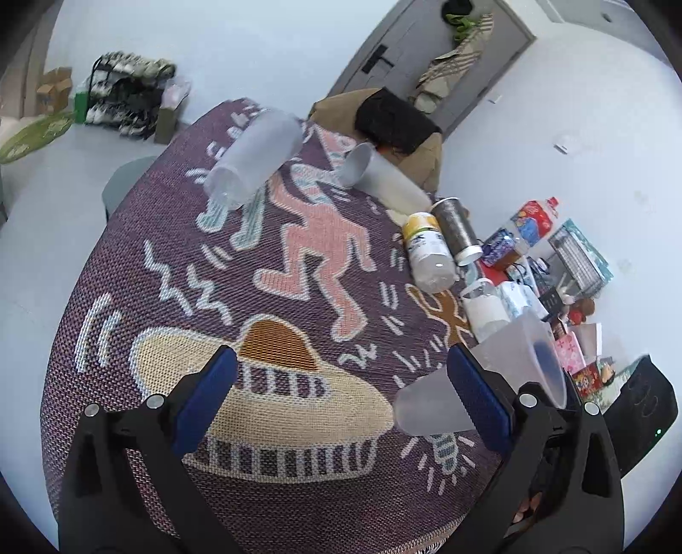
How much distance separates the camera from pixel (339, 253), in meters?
0.334 meters
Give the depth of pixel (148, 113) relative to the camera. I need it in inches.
43.2 inches
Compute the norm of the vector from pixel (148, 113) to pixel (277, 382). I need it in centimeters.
185.5 centimeters
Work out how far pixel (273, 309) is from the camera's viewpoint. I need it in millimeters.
235 millimeters
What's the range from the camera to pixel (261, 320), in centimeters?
22.0 centimeters
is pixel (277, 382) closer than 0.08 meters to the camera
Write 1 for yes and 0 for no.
0
